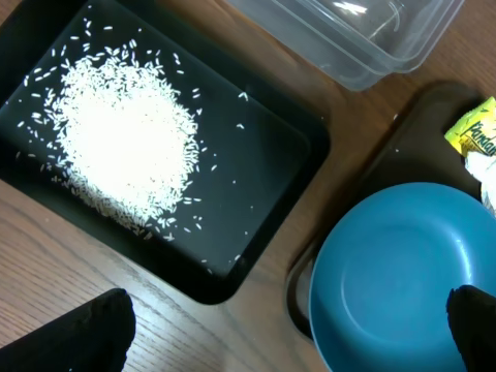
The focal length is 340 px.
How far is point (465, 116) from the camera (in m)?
0.330
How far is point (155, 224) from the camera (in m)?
0.308
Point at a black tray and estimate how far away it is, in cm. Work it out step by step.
Position in the image: (269, 155)
Edge pixels: (75, 223), (195, 31)
Size in the image = √((195 - 75)² + (223 - 31)²) = 226 px
Physical size ≈ 20.5 cm
Distance = focal length · physical size / size in the image = 340 · 20.5 / 226 = 30.8 cm
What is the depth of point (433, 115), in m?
0.350
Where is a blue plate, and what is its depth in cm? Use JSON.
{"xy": [417, 243], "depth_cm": 34.1}
